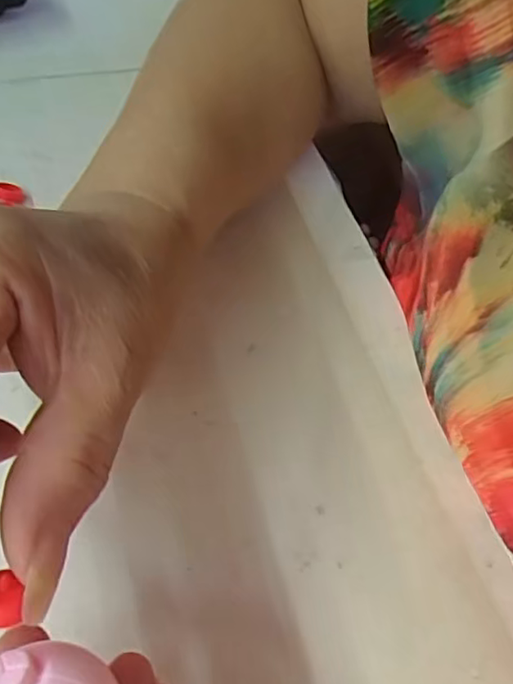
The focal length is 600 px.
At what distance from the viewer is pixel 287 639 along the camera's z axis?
0.186 metres

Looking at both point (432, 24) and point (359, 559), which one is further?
point (432, 24)

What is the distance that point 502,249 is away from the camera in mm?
210

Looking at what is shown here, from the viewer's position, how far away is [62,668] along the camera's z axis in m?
0.114

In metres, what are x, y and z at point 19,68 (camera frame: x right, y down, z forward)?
(-0.136, -0.156, 0.339)

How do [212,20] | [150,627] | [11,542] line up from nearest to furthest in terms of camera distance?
[11,542] → [150,627] → [212,20]

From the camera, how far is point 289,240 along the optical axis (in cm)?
27.2

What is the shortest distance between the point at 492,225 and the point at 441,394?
60mm

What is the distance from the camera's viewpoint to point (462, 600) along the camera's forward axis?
0.201 m

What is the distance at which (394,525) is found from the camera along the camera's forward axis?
21.2 cm

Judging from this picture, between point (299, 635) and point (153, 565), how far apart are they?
2.03 inches

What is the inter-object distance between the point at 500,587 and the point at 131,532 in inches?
4.95

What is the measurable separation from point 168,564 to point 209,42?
206 mm

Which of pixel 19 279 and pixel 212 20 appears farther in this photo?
pixel 212 20

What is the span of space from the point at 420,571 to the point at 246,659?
6.6 cm

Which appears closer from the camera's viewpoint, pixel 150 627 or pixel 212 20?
pixel 150 627

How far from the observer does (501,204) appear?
20.1 centimetres

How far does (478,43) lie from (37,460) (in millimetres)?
198

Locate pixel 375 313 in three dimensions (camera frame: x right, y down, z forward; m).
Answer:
(0.052, -0.012, 0.270)

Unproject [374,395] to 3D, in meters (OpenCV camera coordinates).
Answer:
(0.046, 0.022, 0.243)

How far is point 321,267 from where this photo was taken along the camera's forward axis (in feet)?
0.904

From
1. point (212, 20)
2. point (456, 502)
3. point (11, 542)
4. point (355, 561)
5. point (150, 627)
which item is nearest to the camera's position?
point (11, 542)

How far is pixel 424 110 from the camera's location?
26.1cm
